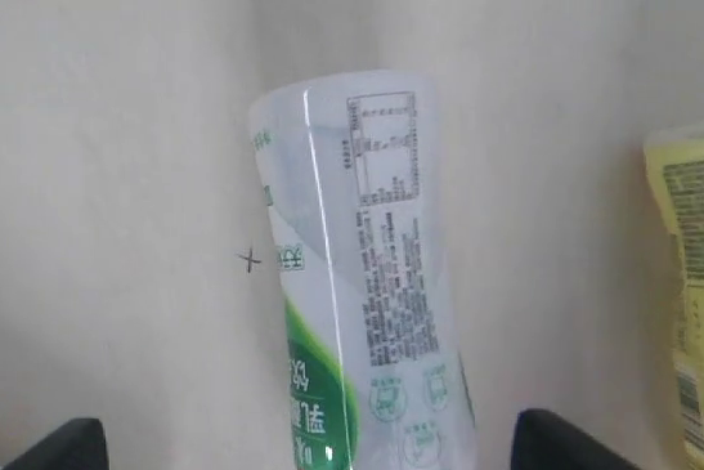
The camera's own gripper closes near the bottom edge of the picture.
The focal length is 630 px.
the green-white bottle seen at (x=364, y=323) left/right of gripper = Right.
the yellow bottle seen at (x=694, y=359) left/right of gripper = Right.
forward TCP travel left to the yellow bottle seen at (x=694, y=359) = 11.7 centimeters.
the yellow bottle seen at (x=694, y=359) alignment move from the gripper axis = Right by 15.0 centimeters, then down by 3.9 centimeters.
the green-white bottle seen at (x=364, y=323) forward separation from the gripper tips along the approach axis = 7.0 centimeters.
